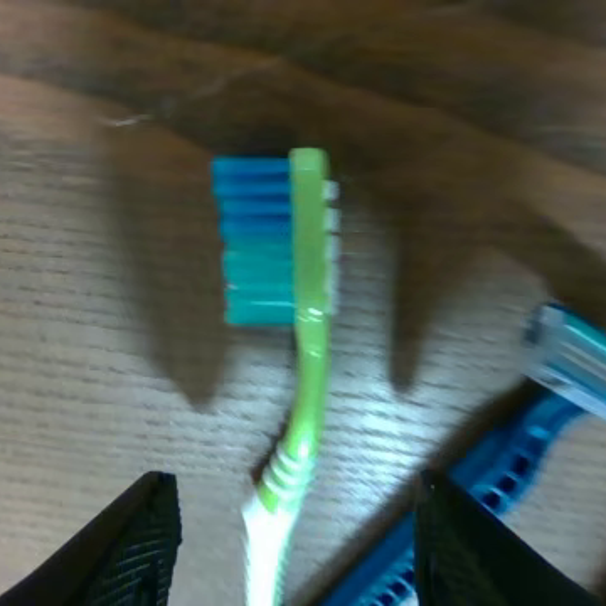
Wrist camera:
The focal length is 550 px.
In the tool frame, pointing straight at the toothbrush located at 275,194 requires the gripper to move up.
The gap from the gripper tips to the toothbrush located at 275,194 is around 52 millimetres.
